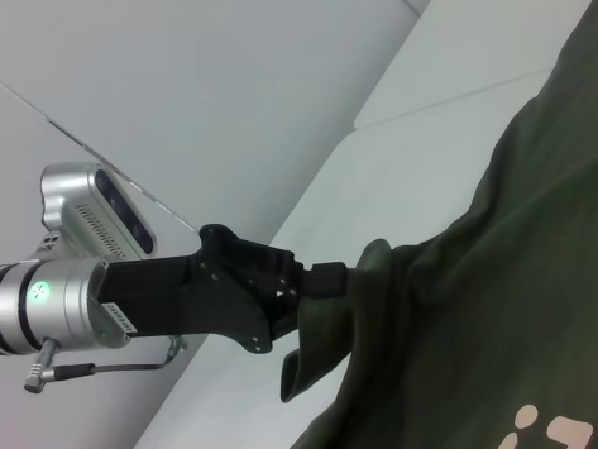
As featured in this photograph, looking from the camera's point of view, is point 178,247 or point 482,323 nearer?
point 482,323

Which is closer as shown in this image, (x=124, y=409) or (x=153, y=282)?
(x=153, y=282)

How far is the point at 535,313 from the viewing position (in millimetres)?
419

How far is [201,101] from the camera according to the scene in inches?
37.08

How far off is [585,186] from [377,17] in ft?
2.071

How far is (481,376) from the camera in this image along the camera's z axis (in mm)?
419

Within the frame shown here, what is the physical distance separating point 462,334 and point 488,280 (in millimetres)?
39

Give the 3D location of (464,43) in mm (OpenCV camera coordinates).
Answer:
(173, -190, 811)

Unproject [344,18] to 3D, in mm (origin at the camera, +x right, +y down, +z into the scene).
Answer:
(59, -270, 1006)

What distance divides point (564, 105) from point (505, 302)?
168 millimetres

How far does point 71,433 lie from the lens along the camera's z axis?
89.7 cm

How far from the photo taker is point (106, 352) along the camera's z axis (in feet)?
2.976

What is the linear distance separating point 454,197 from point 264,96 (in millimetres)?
427

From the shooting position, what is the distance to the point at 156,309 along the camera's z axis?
1.465 feet

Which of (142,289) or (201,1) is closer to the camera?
(142,289)

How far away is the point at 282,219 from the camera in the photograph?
99.1cm

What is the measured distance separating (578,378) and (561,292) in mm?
59

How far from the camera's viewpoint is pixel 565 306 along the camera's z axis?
405 millimetres

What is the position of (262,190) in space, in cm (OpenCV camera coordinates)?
(-4.7, -4.4, 98.2)

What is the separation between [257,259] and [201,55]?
22.01 inches

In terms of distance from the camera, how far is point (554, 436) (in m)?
0.358
